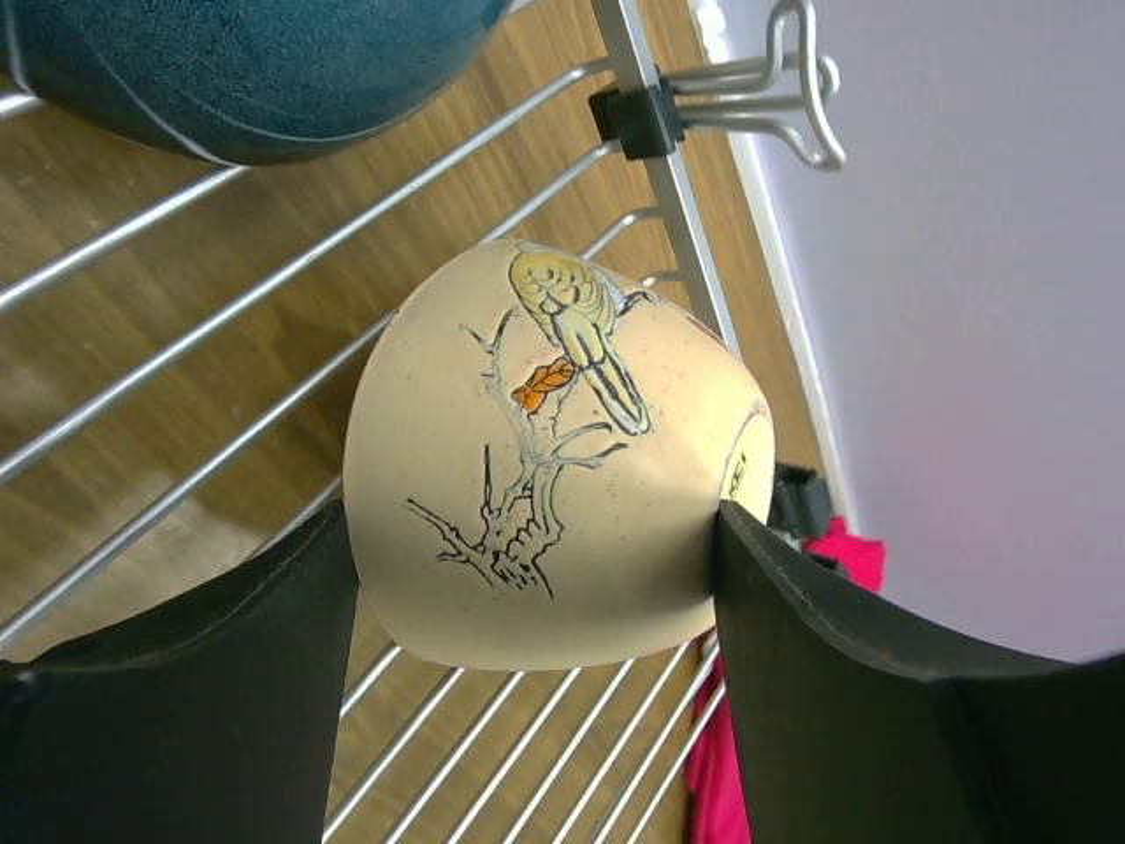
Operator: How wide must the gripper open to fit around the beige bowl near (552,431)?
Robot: around 75 millimetres
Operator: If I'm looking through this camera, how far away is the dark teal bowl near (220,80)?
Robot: around 105 millimetres
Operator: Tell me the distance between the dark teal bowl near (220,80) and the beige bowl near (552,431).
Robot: around 77 millimetres
